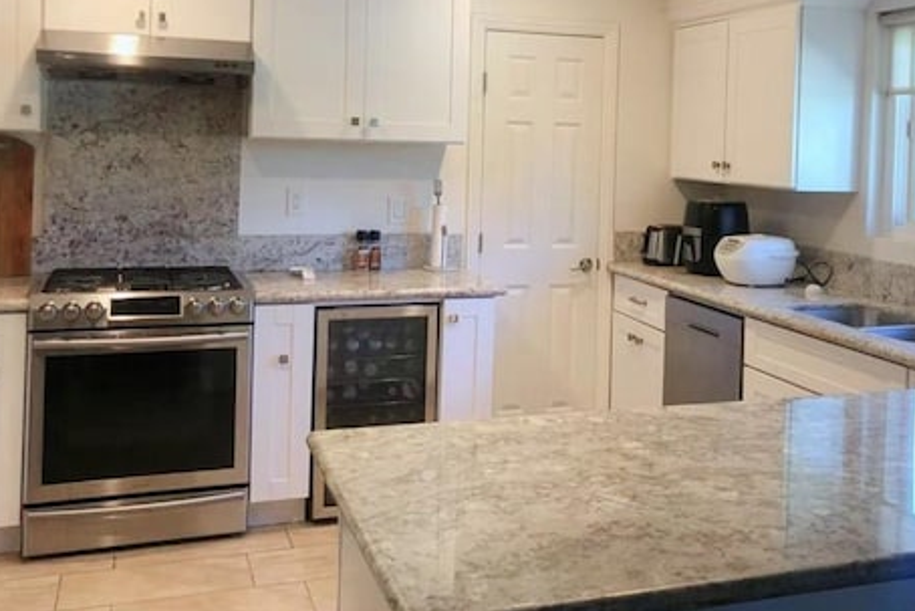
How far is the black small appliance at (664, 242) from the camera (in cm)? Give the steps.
Edges: (661, 224), (661, 266)
True span: about 19.5 cm
Apparent span = 266 - 224 = 42 px
Focal length: about 1000 px
Distance from the camera = focal length * true span / apparent span = 1000 * 19.5 / 42 = 464.3 cm
